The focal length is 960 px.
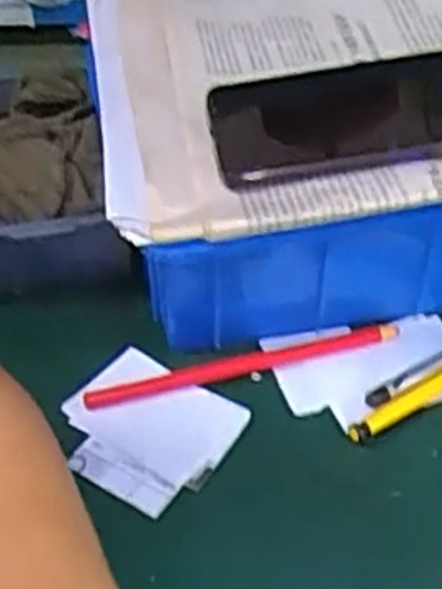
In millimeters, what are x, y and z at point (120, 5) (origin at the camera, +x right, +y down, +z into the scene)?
(-59, -169, 579)

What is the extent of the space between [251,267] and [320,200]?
10.3 cm

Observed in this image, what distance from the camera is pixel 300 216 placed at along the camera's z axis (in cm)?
43.4

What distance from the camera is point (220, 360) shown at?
492 millimetres

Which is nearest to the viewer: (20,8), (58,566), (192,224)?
(58,566)

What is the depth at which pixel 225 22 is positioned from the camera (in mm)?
564

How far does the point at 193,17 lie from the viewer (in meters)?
0.567

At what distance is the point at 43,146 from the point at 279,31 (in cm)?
14.9

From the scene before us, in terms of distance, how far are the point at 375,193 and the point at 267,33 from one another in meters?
0.167

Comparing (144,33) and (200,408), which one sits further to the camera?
(144,33)

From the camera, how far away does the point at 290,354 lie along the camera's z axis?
500 mm

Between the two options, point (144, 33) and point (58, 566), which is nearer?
point (58, 566)

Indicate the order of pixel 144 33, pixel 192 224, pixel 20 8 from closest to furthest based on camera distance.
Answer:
pixel 192 224 < pixel 144 33 < pixel 20 8

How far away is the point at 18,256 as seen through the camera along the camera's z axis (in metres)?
0.515

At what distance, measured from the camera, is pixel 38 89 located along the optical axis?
1.938 feet

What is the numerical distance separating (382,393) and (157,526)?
0.132 m

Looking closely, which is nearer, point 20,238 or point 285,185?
point 285,185

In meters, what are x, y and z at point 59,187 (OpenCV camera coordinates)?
(-0.085, -0.056, 0.517)

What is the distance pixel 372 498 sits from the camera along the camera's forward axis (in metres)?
0.439

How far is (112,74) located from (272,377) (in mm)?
184

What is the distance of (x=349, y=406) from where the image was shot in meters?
0.478

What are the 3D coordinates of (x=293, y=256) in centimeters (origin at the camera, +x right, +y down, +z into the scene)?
(4.1, -2.1, 53.9)

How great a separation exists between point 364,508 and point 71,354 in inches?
8.32
